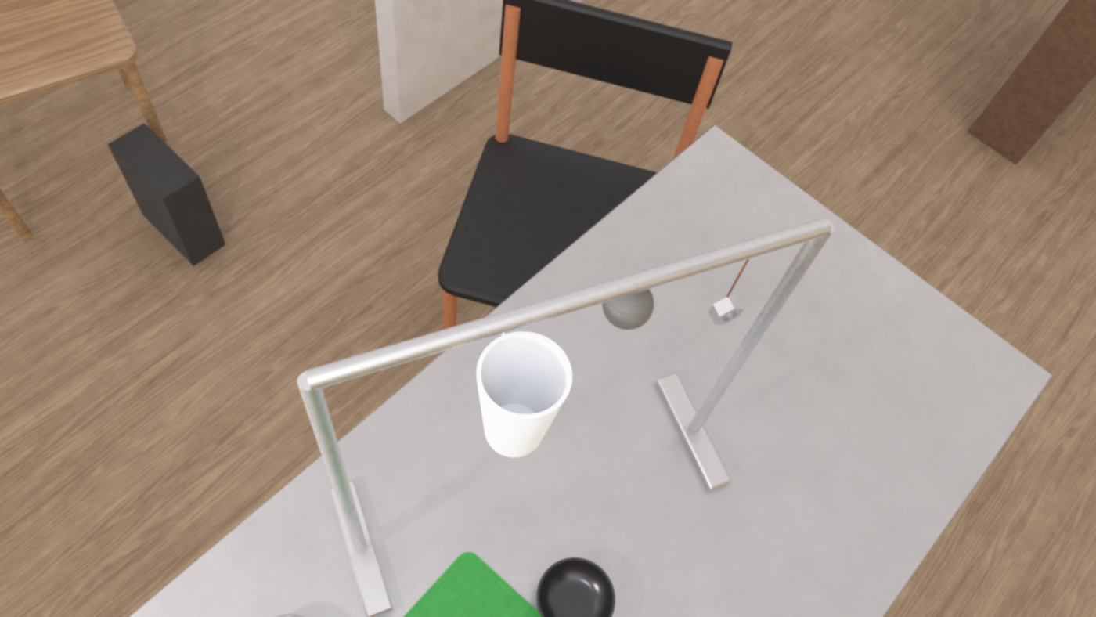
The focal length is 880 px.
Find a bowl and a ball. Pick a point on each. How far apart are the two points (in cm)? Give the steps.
Bowl: at (575, 590), depth: about 102.3 cm
Ball: at (629, 310), depth: about 70.4 cm
Difference across the image: about 32.9 cm
Depth difference = 102.3 - 70.4 = 31.9 cm
Straight-line distance = sqrt(difference across the image^2 + depth difference^2) = sqrt(32.9^2 + 31.9^2) = 45.8 cm
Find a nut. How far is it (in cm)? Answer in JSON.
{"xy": [726, 310], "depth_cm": 78.9}
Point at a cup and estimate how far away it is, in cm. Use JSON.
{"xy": [522, 389], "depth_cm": 75.3}
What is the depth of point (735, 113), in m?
2.640
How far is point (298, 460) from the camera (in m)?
1.973
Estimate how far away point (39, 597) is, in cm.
177.7
